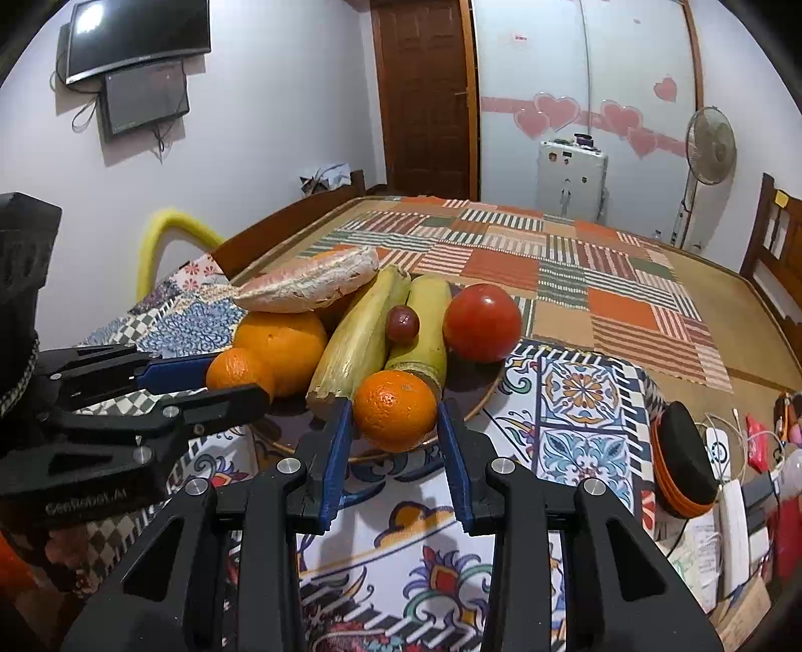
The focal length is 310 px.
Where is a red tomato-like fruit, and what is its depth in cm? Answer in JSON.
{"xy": [482, 318], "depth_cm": 16.8}
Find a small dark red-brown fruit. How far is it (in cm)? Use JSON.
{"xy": [402, 327], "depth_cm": 17.2}
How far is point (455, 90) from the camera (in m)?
1.86
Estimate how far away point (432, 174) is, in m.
2.43
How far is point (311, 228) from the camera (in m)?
1.02
